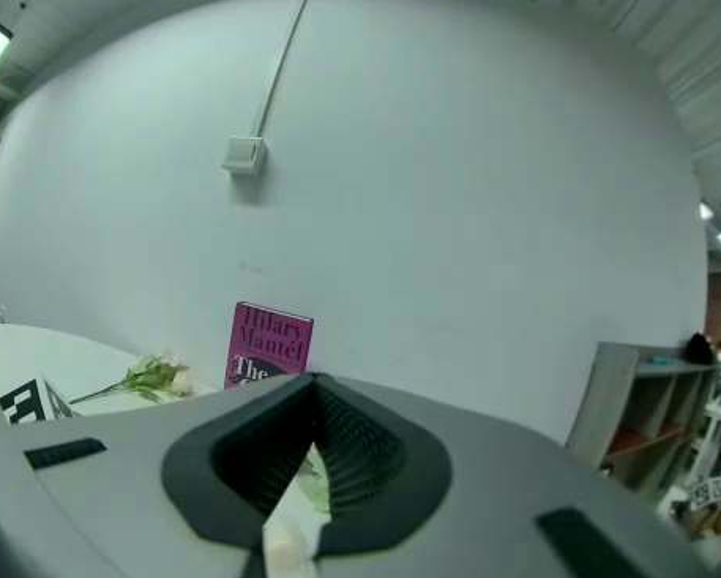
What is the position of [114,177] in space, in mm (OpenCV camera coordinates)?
(-796, -354, 470)

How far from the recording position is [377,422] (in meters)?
0.077

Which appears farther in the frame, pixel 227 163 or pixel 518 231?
pixel 518 231

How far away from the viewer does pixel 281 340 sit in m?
0.429

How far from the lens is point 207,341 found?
49.5 centimetres

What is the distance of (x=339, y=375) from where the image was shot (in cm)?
50.6

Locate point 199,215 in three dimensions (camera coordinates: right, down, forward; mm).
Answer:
(-396, -179, 485)

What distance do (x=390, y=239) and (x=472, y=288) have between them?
0.675ft

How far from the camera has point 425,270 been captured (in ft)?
1.647

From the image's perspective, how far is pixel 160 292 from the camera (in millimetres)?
488

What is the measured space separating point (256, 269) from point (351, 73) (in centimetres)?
56.7

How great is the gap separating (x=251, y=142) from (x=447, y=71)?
556 mm

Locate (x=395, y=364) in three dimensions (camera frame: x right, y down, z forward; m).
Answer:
(0.076, 0.159, 0.507)

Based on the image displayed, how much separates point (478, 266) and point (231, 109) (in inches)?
29.25

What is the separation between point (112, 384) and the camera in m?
0.330

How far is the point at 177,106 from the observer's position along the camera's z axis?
1.537ft

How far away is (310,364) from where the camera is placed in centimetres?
50.5

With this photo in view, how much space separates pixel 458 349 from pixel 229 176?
2.191 ft

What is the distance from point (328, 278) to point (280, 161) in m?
0.301

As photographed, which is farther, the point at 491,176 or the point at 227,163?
the point at 491,176
